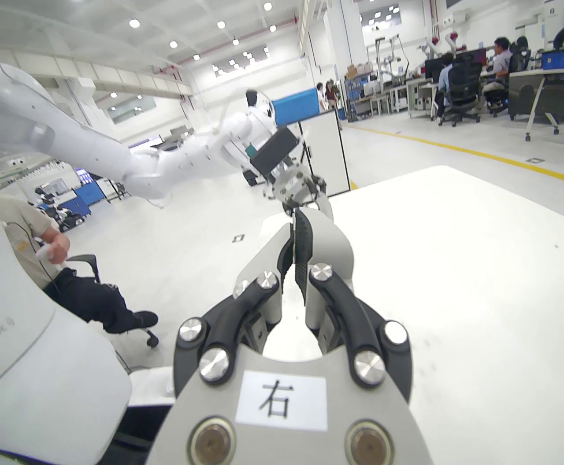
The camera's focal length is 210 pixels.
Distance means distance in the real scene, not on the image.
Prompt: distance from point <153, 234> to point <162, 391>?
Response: 313.1cm

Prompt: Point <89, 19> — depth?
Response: 336.7cm

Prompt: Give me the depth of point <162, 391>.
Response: 61.7cm

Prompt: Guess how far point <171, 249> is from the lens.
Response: 255.2cm

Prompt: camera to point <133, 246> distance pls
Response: 306.2cm

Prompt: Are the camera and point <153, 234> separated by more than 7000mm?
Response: Nope

